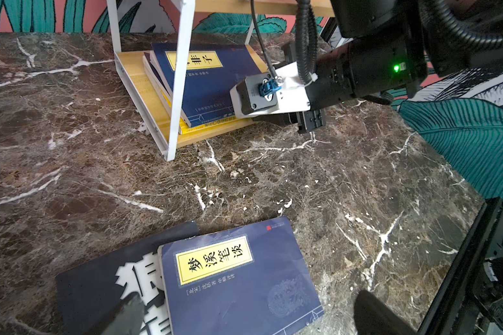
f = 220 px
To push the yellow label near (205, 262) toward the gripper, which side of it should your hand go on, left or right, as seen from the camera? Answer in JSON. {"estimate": "left"}
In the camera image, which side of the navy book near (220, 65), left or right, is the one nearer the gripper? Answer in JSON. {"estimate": "right"}
